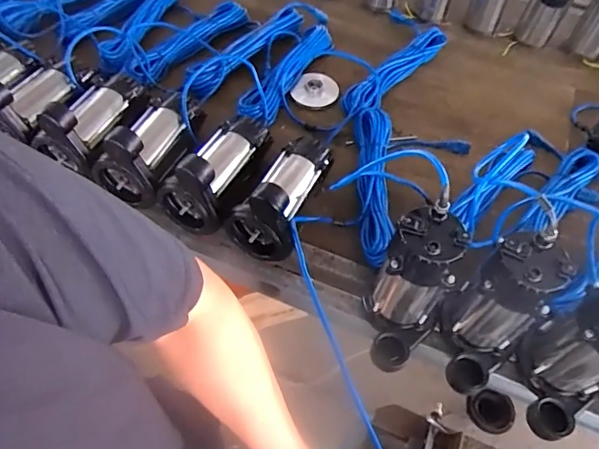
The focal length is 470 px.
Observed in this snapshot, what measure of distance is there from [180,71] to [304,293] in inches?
24.76

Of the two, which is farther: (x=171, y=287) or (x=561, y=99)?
(x=561, y=99)

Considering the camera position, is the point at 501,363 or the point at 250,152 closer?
the point at 501,363

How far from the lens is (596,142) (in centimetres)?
95.4

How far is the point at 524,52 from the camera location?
1218 mm

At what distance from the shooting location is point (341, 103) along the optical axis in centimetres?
105.1

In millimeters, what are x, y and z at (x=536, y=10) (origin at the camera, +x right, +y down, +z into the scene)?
(598, -540, 1192)

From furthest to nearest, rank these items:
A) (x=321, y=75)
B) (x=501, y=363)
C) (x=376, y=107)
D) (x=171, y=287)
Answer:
(x=321, y=75)
(x=376, y=107)
(x=501, y=363)
(x=171, y=287)

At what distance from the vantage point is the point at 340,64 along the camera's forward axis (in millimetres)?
1109

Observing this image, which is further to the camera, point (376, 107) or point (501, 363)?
point (376, 107)

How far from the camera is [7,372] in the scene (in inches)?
9.02

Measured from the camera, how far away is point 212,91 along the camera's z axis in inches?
42.93

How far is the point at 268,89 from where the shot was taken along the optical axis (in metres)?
1.04

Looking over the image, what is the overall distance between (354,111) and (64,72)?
605 millimetres

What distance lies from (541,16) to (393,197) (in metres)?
0.68

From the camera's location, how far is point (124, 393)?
326 mm

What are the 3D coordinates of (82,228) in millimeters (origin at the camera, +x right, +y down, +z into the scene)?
(-125, 2, 272)

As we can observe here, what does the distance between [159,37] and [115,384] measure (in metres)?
0.98

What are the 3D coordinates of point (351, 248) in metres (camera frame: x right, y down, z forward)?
(0.096, 0.044, 0.867)

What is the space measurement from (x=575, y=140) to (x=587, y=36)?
0.31 m

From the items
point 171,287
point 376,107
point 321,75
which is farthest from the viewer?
point 321,75

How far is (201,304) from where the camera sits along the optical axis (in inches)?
16.48

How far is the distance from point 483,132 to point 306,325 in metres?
0.88
